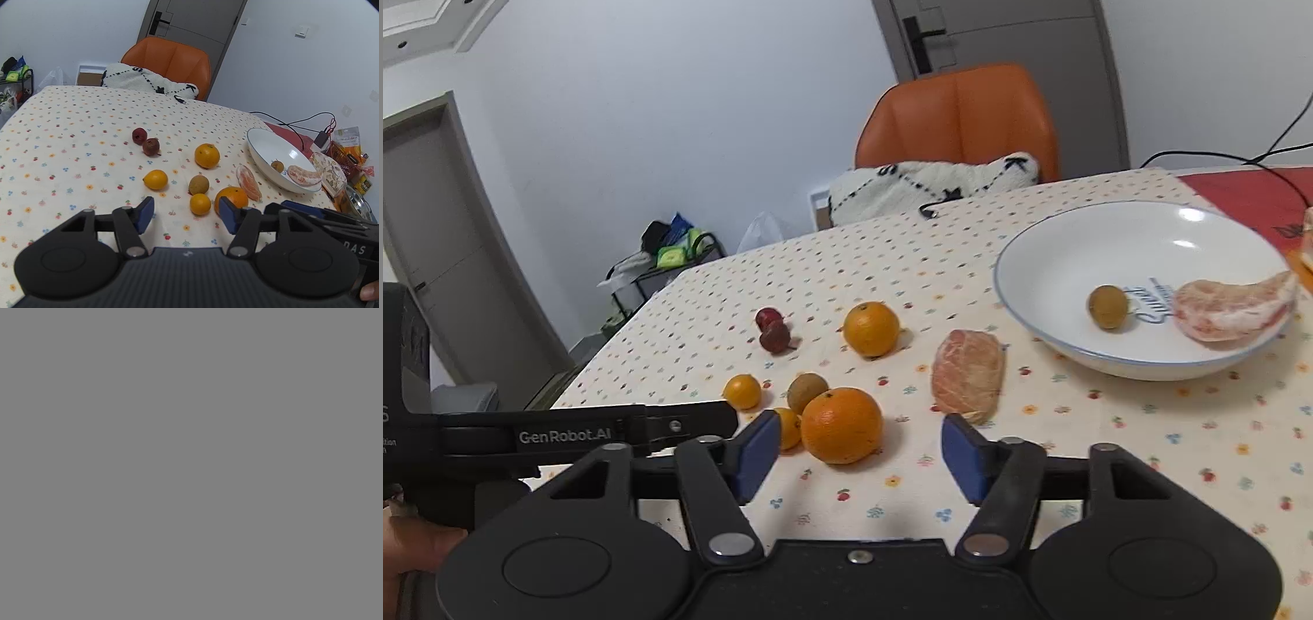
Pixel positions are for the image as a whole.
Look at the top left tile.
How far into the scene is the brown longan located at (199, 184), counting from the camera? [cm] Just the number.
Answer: 21.9
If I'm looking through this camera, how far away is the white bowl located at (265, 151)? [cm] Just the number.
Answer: 39.3
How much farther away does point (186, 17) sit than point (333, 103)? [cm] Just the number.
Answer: 56.3
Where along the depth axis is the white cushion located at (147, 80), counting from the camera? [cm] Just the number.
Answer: 76.7
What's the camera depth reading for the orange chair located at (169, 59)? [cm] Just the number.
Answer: 85.8
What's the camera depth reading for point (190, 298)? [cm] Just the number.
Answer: 3.8
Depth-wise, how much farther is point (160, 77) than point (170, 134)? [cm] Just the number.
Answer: 47.3
